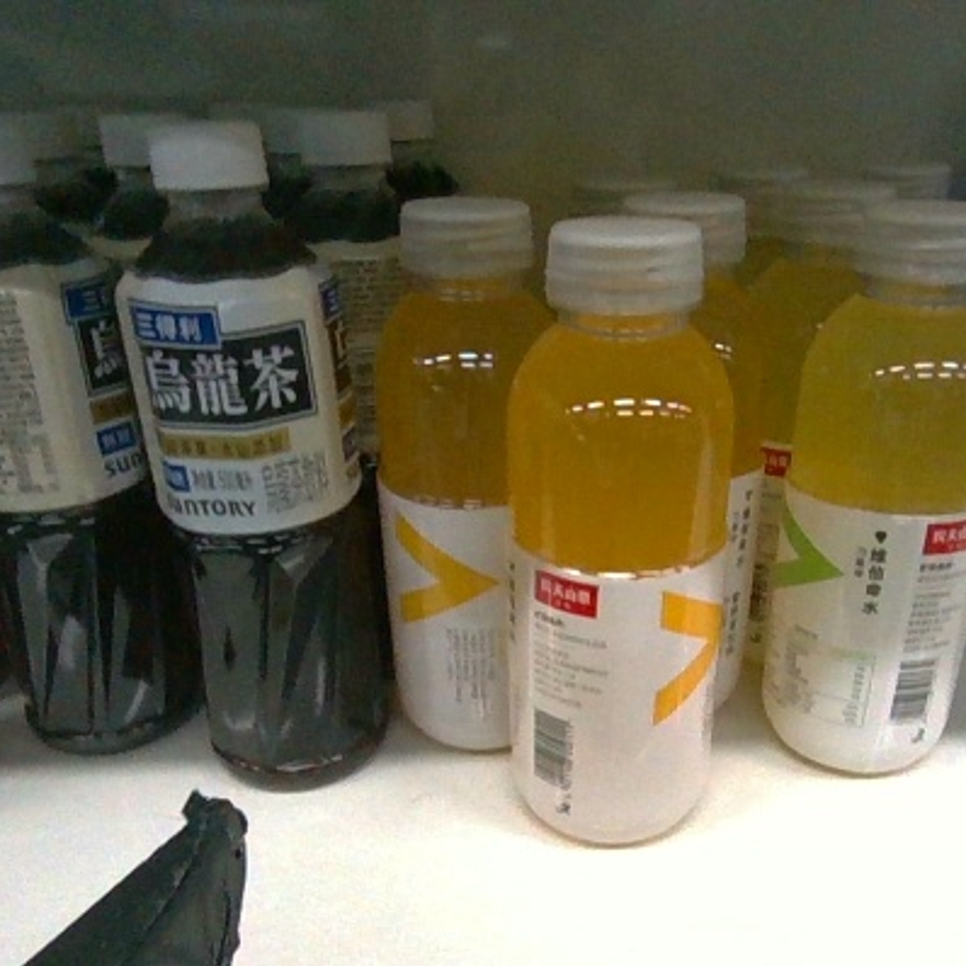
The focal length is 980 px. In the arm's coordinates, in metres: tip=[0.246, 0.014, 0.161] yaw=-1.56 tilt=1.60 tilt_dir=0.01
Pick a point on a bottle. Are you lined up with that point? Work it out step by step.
Bottle: pixel (906, 382)
Where the gripper would land if lowered vertically: below the image
Error right in the image ≈ 0.090 m
Error up in the image ≈ 0.196 m
Image right, in the arm's axes = (cos(yaw), sin(yaw)) = (cos(-1.56), sin(-1.56)) = (0.011, -1.000)
Image up, in the arm's axes = (-sin(yaw), cos(yaw)) = (1.000, 0.011)
Move = error right × image right + error up × image up = 0.090 × (0.011, -1.000) + 0.196 × (1.000, 0.011) = (0.197, -0.088) m
Goal = tip + move = (0.246, 0.014) + (0.197, -0.088) = (0.443, -0.074) m
Distance to move = √(0.197² + (-0.088)²) = 0.216 m
Lined up (within 0.02 m)? 0.216 ≥ 0.02, so no
